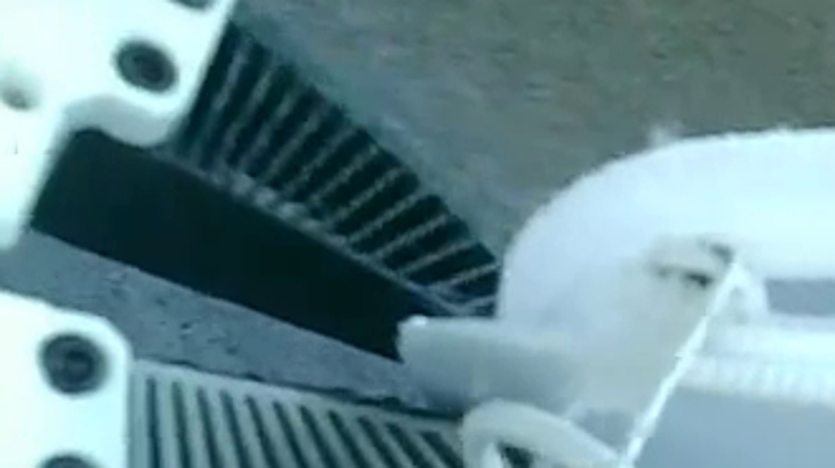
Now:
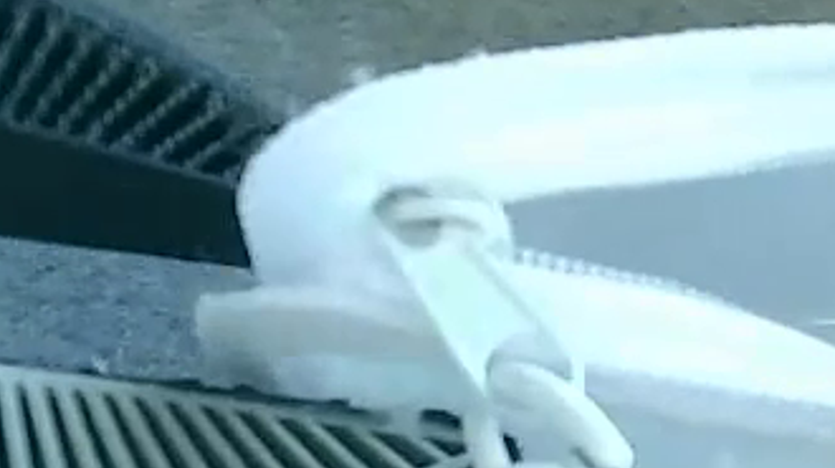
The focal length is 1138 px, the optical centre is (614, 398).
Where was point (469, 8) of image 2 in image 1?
[657, 96]
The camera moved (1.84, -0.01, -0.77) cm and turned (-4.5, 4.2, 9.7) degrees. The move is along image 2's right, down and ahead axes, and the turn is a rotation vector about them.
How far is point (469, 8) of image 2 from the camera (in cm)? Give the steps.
Match in image 1: (657, 96)
Lens distortion: small
Without the rotation = (657, 96) rotated by (4.5, -4.2, -9.7) degrees = (513, 2)
Disparity in x = 513 − 469 = 44 px
Pixels from centre = 513 − 614 = -101 px
Depth = (focal length × move right − pixels from centre × move ahead) / disparity = (1138 × 1.84 − (-101) × (-0.77)) / 44 = (2093.92 − 77.77) / 44 = 2016.15 / 44 = 45.8 cm
